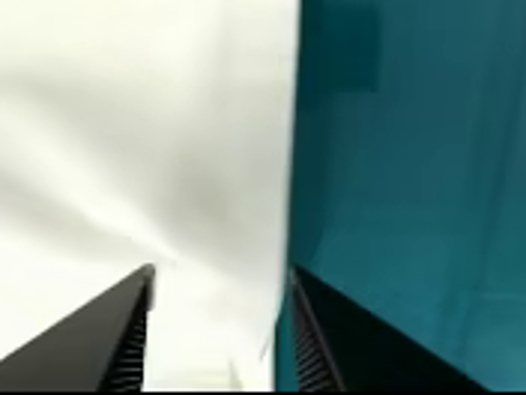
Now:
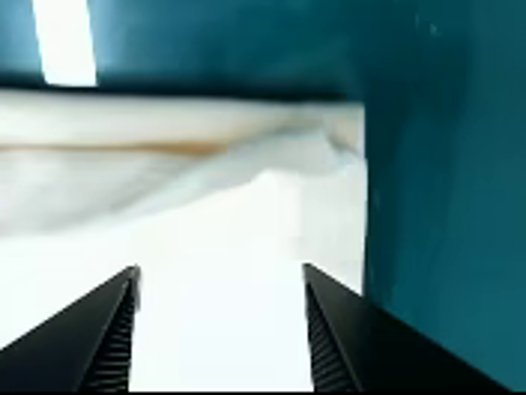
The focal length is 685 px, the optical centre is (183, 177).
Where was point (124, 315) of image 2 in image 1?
on the gripper
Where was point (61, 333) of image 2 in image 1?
on the gripper
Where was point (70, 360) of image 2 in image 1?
on the gripper
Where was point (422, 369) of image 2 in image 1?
on the gripper
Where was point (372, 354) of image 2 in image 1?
on the gripper
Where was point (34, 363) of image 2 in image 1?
on the gripper
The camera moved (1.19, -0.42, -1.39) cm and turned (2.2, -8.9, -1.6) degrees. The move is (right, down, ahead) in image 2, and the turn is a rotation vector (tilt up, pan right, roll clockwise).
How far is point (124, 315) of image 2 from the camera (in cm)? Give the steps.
Same point in image 1: it moves with the camera, so can't triangulate
Depth by eye ≈ 15.0 cm
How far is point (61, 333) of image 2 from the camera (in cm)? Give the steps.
Same point in image 1: it moves with the camera, so can't triangulate
Depth by eye ≈ 12.8 cm
